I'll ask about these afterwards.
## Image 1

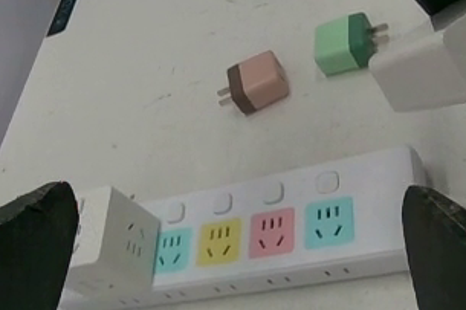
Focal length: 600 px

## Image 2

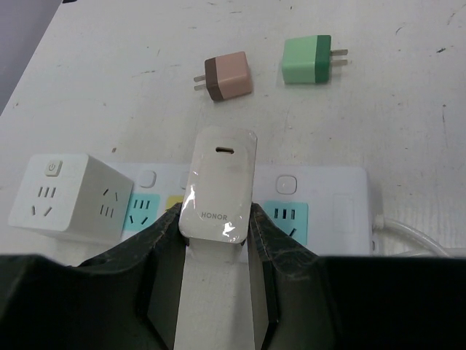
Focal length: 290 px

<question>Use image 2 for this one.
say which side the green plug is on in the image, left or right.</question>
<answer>Right.</answer>
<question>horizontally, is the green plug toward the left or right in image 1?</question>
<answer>Right.</answer>
